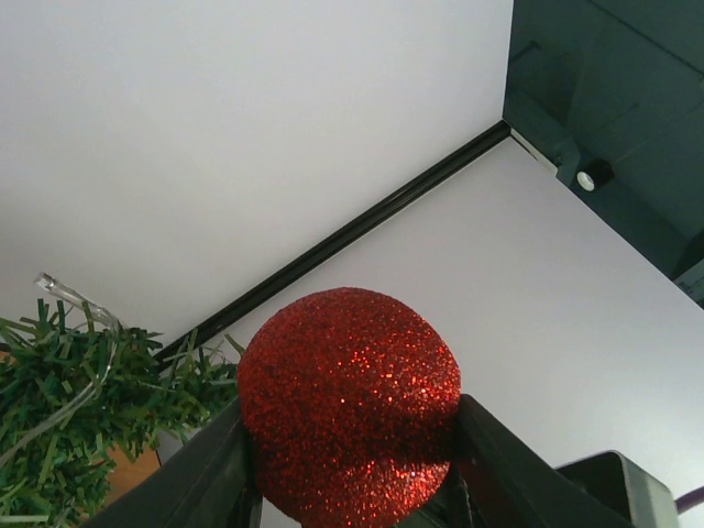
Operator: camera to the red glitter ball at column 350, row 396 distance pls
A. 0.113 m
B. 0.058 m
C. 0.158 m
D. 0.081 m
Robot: D
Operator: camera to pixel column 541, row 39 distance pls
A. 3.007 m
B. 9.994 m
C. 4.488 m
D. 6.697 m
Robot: A
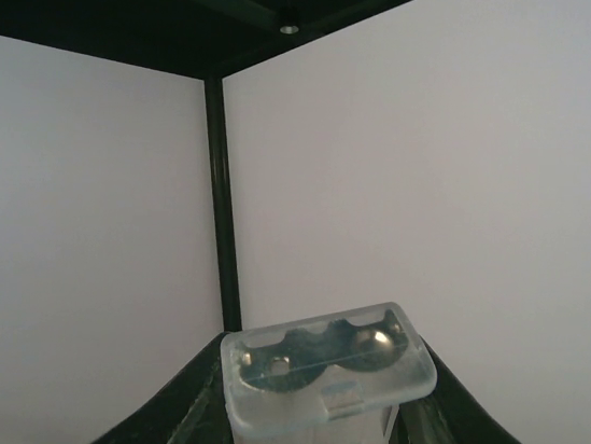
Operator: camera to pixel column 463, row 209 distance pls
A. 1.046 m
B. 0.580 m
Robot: B
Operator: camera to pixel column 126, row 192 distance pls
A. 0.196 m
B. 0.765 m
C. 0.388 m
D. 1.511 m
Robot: B
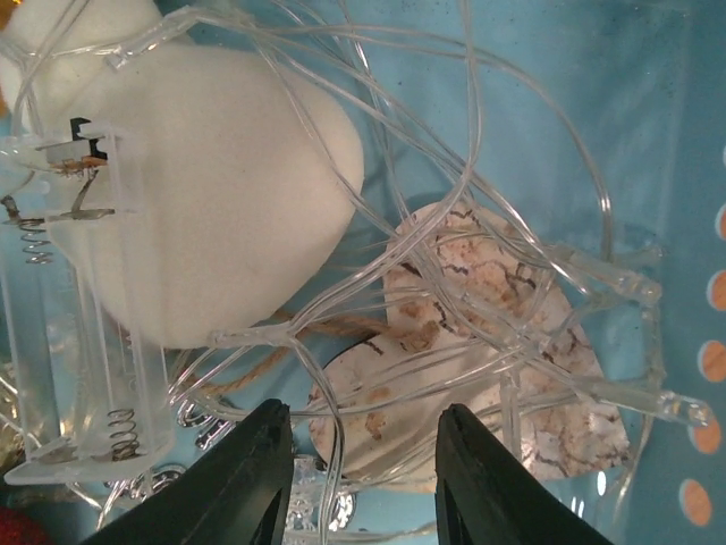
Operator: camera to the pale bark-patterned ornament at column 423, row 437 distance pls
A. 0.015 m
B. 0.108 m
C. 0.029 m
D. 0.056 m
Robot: B
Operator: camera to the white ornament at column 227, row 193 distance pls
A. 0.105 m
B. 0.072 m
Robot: A
